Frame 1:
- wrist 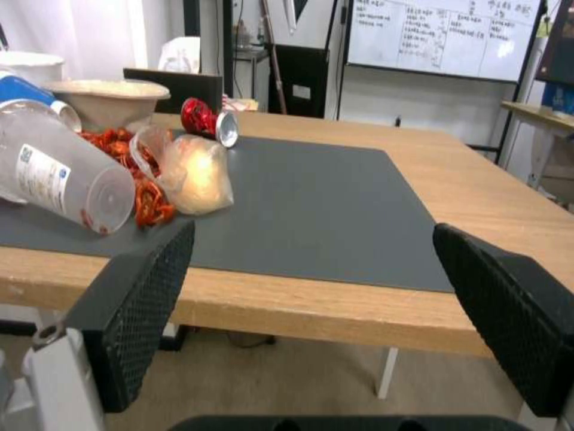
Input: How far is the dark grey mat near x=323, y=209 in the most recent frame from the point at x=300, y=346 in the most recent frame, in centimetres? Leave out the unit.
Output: 93.8
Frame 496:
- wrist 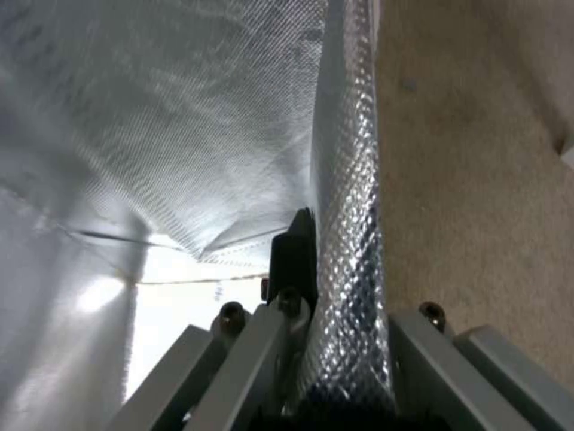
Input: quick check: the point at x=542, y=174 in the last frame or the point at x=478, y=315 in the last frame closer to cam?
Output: point at x=478, y=315 in the last frame
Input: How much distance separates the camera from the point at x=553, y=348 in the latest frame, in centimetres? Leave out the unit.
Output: 35.7
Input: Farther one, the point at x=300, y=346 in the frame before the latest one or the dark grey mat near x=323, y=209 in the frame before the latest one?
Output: point at x=300, y=346 in the frame before the latest one
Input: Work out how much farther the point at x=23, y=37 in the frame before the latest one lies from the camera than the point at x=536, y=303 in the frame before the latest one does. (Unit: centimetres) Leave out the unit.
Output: 72.9
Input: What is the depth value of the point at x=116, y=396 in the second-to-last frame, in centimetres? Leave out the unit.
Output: 7.0
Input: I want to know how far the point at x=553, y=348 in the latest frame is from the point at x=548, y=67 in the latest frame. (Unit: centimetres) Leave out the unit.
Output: 48.6
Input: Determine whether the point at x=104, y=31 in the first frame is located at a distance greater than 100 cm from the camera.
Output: No.
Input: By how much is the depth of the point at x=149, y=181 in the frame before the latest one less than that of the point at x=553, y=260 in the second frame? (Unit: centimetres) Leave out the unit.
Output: 7.7
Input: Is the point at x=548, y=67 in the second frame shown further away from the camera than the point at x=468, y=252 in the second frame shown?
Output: Yes.
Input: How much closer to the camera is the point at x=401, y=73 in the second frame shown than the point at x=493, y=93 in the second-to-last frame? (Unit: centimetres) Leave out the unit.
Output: 223.2
